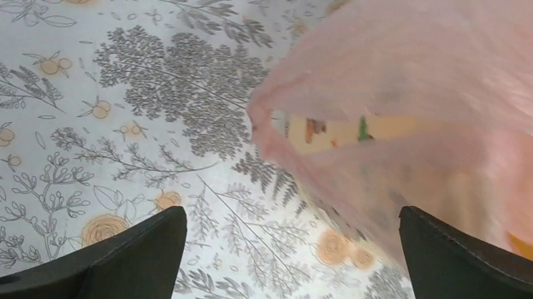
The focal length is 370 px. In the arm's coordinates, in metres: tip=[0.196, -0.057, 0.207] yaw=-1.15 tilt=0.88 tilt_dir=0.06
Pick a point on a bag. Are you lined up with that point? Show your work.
Bag: at (458, 58)
Spot straight below the gripper: (210, 170)
Error right in the picture ≈ 0.041 m
Error up in the picture ≈ 0.055 m
Picture right, in the arm's axes = (cos(yaw), sin(yaw)) = (cos(-1.15), sin(-1.15)) = (0.408, -0.913)
Picture up, in the arm's axes = (-sin(yaw), cos(yaw)) = (0.913, 0.408)
Move = error right · picture right + error up · picture up = 0.041 · (0.408, -0.913) + 0.055 · (0.913, 0.408) = (0.067, -0.015) m
New position = tip + move = (0.196, -0.057) + (0.067, -0.015) = (0.263, -0.072) m
Distance to move = √(0.067² + (-0.015)²) = 0.069 m
Lined up (within 0.02 m)? 0.069 ≥ 0.02, so no
